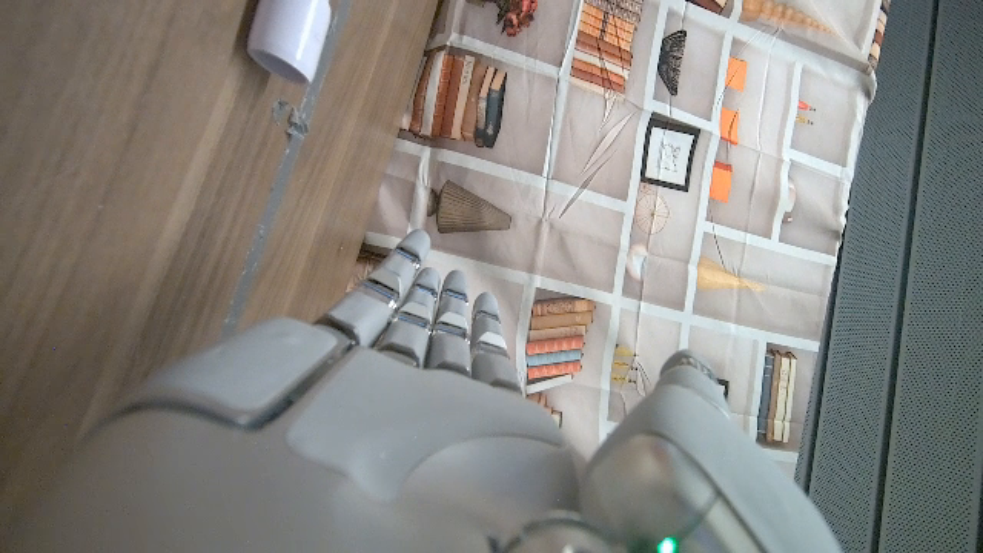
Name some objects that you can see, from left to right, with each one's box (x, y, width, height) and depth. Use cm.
white plastic cylinder: [247, 0, 83, 83]; 18.6 cm
bookshelf print fabric: [366, 0, 523, 472]; 58.8 cm
grey perforated panel: [799, 2, 133, 549]; 104.8 cm

